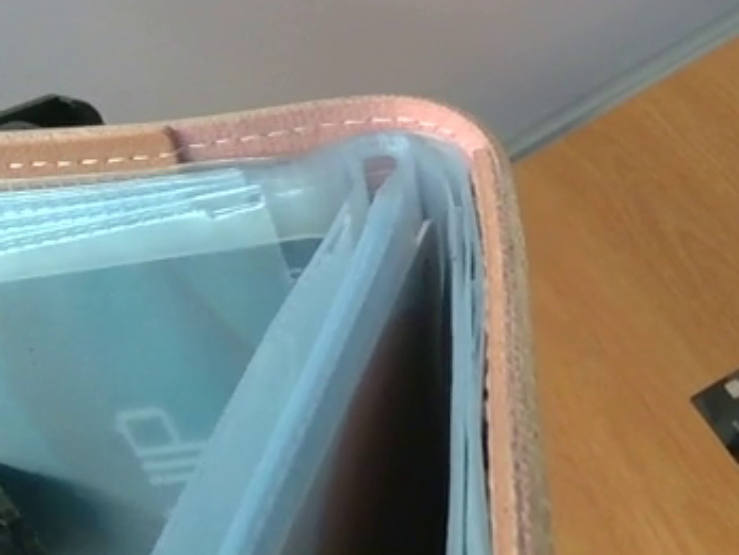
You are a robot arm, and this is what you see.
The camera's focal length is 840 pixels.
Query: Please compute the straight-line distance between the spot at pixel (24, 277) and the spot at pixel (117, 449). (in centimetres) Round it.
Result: 3
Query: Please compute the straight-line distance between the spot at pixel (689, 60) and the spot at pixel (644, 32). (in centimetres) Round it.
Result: 5
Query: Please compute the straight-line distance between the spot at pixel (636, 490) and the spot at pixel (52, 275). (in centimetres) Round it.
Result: 43
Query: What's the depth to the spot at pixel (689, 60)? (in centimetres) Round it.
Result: 68
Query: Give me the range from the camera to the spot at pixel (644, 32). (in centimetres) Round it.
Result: 70
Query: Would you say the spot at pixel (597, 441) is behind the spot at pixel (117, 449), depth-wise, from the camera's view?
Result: Yes
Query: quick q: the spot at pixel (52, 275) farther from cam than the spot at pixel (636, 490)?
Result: No
